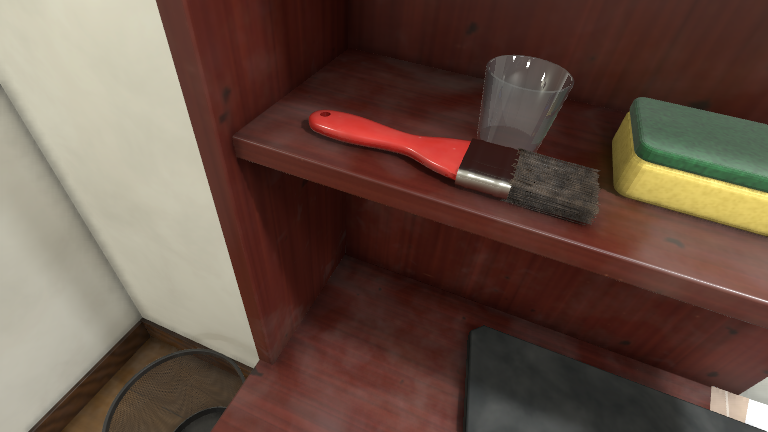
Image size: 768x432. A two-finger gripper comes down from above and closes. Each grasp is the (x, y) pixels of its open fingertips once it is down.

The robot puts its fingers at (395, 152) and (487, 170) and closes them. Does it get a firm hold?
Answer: No

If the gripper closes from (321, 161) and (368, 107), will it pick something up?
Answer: No

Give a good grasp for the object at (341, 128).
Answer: [[455, 206], [501, 143]]

